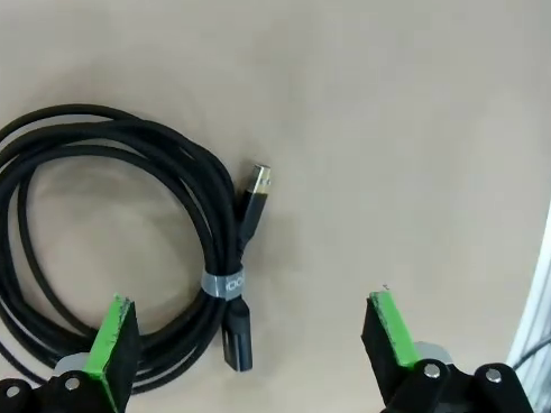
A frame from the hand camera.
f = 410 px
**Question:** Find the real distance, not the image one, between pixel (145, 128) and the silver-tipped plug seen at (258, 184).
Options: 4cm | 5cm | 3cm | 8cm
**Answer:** 5cm

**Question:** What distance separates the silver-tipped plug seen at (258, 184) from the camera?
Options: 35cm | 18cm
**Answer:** 18cm

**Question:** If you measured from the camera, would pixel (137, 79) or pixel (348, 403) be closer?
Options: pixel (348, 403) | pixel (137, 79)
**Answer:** pixel (137, 79)

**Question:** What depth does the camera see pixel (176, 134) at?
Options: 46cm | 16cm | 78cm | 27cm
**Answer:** 16cm

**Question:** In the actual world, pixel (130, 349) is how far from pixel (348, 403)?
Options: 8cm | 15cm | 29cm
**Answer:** 15cm

